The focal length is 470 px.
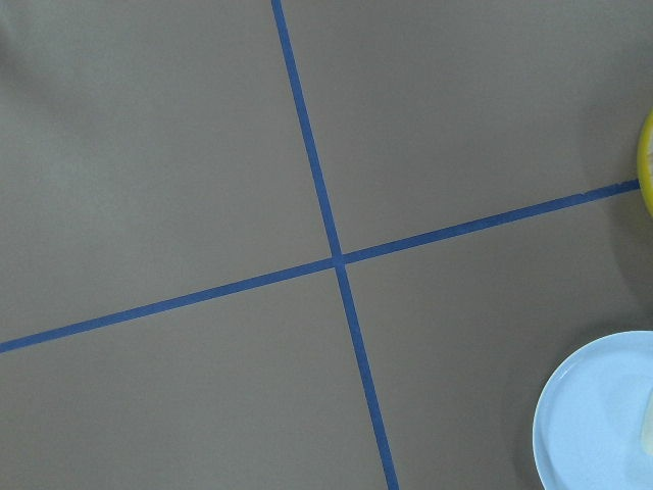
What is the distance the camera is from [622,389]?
40.8 cm

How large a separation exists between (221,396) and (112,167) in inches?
10.30

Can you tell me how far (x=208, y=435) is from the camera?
454 mm

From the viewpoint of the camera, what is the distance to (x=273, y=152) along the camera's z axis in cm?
47.6

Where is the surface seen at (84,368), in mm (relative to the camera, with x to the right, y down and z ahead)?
(-245, 121, 478)

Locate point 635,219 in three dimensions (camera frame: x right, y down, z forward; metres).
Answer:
(0.277, -0.025, 0.425)

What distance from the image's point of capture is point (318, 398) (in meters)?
0.444

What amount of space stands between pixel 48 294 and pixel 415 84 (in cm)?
43.1

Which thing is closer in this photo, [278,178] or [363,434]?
[363,434]

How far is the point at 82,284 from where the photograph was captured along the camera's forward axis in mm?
489

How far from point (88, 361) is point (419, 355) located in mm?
329

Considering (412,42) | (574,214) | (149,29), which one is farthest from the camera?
(149,29)

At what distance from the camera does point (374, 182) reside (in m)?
0.460

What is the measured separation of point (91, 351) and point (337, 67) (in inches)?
14.90

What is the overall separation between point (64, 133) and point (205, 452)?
0.364 meters

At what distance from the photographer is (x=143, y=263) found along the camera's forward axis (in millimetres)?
482

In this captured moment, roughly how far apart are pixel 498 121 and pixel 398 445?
0.315 m

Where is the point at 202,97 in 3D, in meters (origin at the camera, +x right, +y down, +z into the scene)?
(-0.129, -0.156, 0.493)

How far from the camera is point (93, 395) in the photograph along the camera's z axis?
1.553ft

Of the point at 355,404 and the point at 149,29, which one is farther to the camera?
the point at 149,29

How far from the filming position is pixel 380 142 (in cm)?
46.3

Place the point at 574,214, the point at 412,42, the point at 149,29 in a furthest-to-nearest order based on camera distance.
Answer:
the point at 149,29
the point at 412,42
the point at 574,214

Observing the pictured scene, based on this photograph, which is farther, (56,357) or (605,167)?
(56,357)
